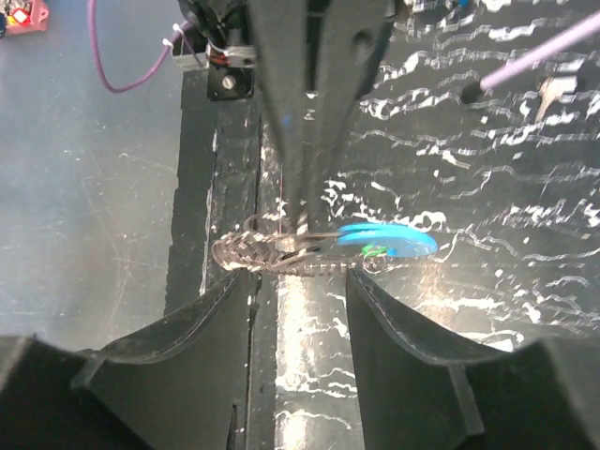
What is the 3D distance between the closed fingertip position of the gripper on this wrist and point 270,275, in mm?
324

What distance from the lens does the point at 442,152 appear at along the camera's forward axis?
1.494ft

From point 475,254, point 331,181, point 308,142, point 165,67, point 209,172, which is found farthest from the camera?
point 165,67

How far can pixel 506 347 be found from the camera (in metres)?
0.396

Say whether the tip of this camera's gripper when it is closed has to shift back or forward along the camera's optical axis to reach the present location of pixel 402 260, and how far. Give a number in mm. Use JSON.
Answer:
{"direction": "forward", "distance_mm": 289}

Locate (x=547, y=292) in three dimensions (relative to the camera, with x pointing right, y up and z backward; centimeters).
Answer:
(27.2, -7.0, -40.0)

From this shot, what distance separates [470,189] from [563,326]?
178 millimetres

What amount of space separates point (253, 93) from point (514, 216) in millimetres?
379

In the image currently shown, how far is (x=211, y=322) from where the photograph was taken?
0.291 ft

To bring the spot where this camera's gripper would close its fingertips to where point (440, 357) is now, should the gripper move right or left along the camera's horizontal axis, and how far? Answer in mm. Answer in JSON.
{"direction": "right", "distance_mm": 25}

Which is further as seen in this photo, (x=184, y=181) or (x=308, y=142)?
(x=184, y=181)

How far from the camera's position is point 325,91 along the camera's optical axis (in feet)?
0.464

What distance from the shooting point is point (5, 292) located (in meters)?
0.542

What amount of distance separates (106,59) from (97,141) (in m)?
0.145

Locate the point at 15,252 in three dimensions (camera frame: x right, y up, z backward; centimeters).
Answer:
(-43.4, -3.6, -55.4)

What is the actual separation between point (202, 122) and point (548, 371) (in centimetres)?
55.2

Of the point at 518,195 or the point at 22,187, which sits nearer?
the point at 518,195

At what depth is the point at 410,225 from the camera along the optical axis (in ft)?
1.458

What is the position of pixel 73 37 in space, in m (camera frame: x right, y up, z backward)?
(-0.389, 0.329, -0.623)

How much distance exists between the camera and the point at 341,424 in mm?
413

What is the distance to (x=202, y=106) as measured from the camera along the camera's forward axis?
21.26 inches

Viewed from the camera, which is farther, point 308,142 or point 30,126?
point 30,126

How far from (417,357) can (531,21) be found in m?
0.570

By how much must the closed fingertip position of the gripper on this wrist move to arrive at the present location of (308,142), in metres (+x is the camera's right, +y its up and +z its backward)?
(0.005, 0.055, -0.003)

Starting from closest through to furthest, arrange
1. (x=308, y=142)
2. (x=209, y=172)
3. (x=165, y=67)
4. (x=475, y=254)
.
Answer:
(x=308, y=142)
(x=475, y=254)
(x=209, y=172)
(x=165, y=67)

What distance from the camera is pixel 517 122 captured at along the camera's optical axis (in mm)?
445

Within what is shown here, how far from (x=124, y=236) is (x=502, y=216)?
1.629ft
